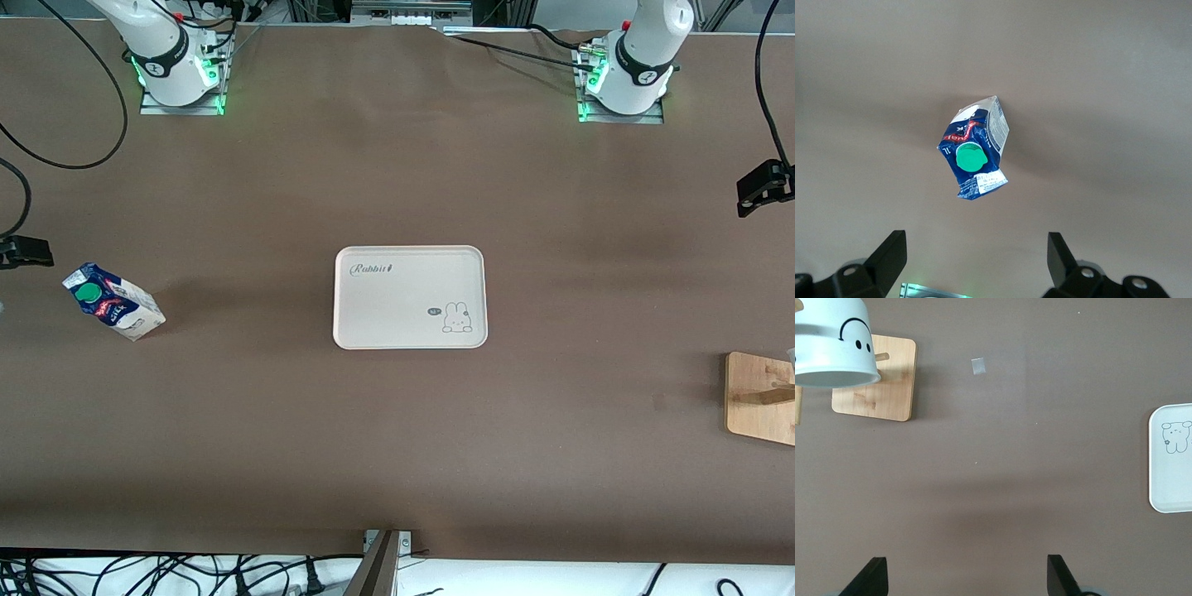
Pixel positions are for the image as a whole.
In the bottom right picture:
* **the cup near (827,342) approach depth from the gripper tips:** 11.4 cm
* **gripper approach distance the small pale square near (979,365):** 39.4 cm
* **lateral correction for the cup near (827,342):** left
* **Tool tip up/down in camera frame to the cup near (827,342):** up
